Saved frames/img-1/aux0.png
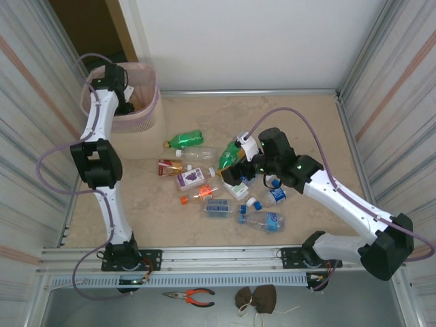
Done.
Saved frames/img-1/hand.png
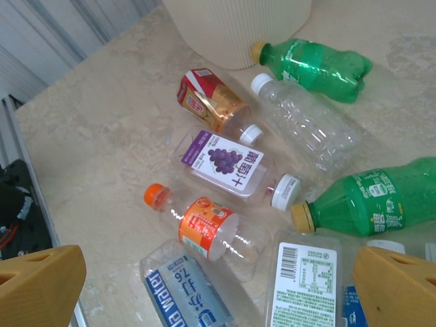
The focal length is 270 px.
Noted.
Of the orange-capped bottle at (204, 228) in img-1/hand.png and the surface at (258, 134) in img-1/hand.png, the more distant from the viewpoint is the surface at (258, 134) in img-1/hand.png.
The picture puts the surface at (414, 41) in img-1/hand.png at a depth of 37.6cm.
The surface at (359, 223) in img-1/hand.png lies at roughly 24.8cm from the camera.
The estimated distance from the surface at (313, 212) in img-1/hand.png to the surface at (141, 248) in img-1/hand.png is 21.7cm.
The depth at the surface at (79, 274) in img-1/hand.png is 9.3cm.
